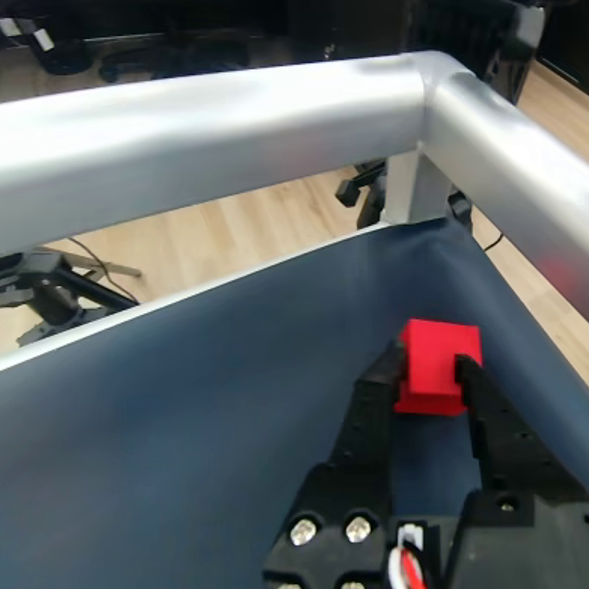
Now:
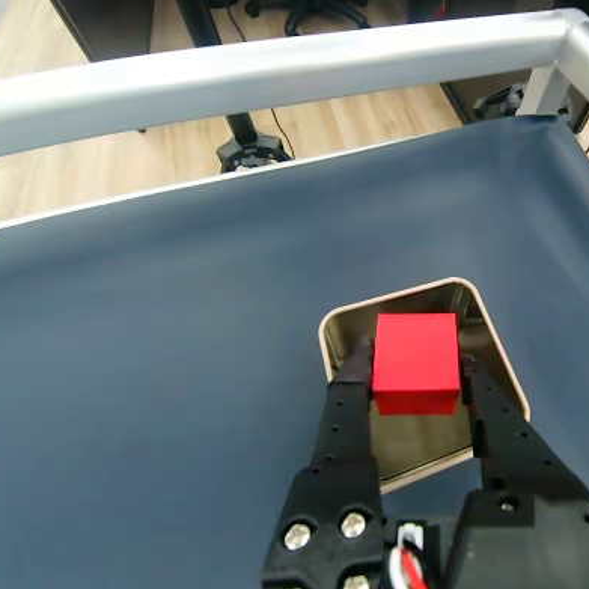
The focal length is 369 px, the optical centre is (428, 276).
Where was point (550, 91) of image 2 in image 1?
[423, 187]
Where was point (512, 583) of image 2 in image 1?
on the gripper
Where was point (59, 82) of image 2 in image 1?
out of view
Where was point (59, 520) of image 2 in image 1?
out of view
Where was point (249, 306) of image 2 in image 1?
out of view
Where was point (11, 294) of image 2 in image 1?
out of view
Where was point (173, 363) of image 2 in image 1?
out of view
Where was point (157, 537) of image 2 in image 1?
out of view
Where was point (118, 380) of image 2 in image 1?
out of view
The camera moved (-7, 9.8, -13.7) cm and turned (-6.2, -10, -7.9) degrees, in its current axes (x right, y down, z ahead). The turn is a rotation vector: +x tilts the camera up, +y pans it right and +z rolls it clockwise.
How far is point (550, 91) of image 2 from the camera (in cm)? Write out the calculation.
Same point in image 1: (423, 187)
Lens distortion: small
Corrected for the turn = (423, 187) rotated by (6.2, 10, 7.9) degrees = (505, 146)
Parallax in y = 146 - 91 = 55 px
Pixels from centre = 146 - 276 = -130 px
Depth = (focal length * move down - pixels from centre * move ahead) / parallax = (369 * 9.8 - (-130) * (-13.7)) / 55 = (3616.2 - 1781) / 55 = 1835.2 / 55 = 33.4 cm
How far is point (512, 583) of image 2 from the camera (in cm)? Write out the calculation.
Same point in image 1: it moves with the camera, so can't triangulate
Estimated depth: about 6.5 cm
